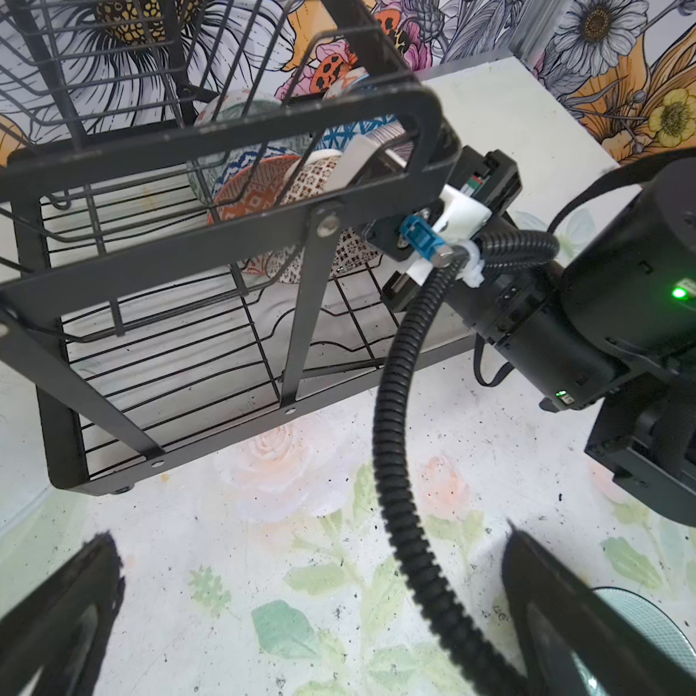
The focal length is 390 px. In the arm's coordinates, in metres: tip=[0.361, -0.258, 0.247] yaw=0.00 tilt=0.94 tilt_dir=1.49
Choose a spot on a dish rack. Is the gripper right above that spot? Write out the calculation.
Dish rack: at (78, 264)
Spot straight below the gripper: (279, 551)
Offset right in the picture ≈ -0.061 m
Offset up in the picture ≈ 0.064 m
Picture right, in the arm's axes = (cos(yaw), sin(yaw)) = (cos(0.00), sin(0.00)) = (1.000, 0.000)
Picture up, in the arm's axes = (-sin(yaw), cos(yaw)) = (0.000, 1.000)
Move = offset right × picture right + offset up × picture up = -0.061 × (1.000, 0.000) + 0.064 × (0.000, 1.000) = (-0.061, 0.064) m
New position = tip + move = (0.361, -0.258) + (-0.061, 0.064) = (0.300, -0.194) m
Length of the move = √((-0.061)² + 0.064²) = 0.088 m
Lined up (within 0.02 m)? 0.088 ≥ 0.02, so no
